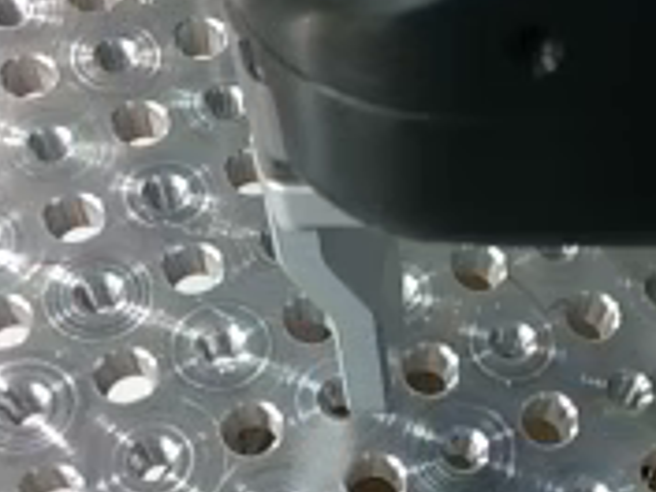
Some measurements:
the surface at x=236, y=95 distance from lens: 0.20 m
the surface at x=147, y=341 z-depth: 0.18 m
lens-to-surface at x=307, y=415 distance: 0.17 m
